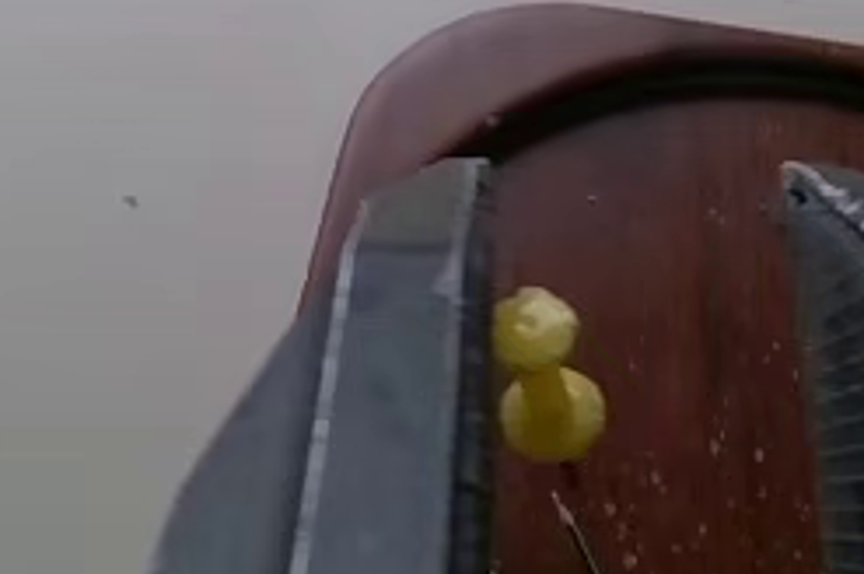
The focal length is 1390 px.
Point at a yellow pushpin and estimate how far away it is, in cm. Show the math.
Position in the image: (554, 407)
Edge pixels: (541, 287), (556, 461)
Span in pixels = √((556 - 541)² + (461 - 287)²) = 175 px
True span ≈ 1.6 cm
Depth = focal length · true span / span in pixels = 1390 · 1.6 / 175 = 12.7 cm
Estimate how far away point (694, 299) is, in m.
0.137
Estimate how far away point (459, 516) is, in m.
0.062
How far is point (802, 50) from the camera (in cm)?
15.2
